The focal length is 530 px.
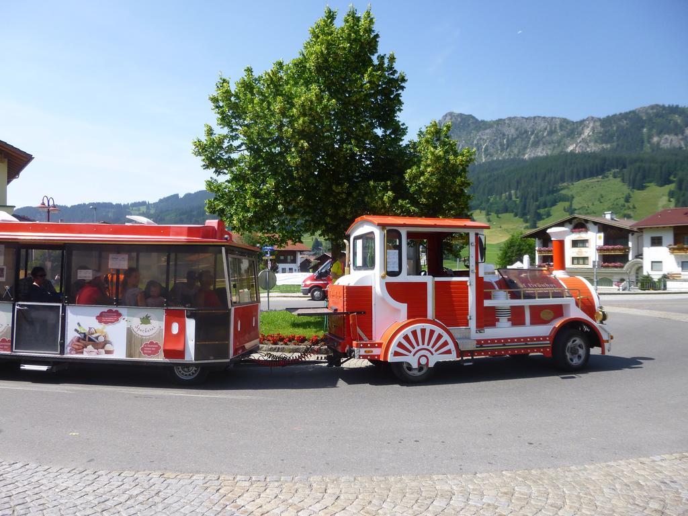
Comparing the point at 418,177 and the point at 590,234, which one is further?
the point at 590,234

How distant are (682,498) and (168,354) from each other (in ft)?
22.2

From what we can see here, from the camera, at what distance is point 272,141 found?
13.4 metres

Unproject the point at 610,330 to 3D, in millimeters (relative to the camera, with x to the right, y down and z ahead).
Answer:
(7886, 2138, 15547)

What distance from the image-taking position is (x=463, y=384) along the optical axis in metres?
8.47

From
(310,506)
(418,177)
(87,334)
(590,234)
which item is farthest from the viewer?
(590,234)

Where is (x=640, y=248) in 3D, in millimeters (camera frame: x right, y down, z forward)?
(36289, -1110, 64250)

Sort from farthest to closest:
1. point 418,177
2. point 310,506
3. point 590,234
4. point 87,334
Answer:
point 590,234 > point 418,177 > point 87,334 > point 310,506

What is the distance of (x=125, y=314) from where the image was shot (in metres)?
8.31

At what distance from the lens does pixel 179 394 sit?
25.7 ft

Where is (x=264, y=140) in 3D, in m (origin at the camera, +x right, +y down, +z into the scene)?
(-2.02, -2.97, 13.30)

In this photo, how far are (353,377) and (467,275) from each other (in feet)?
8.66

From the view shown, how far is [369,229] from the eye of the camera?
8734mm

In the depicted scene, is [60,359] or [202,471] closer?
[202,471]

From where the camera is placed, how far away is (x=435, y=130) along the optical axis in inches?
551

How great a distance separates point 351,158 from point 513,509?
414 inches

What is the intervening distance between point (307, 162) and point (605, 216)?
238 ft

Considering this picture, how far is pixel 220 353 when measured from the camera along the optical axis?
825 cm

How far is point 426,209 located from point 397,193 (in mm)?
851

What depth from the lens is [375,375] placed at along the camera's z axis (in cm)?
926

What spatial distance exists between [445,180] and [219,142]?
6.14m

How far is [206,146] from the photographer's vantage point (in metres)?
14.2

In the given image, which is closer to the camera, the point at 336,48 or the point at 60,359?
the point at 60,359
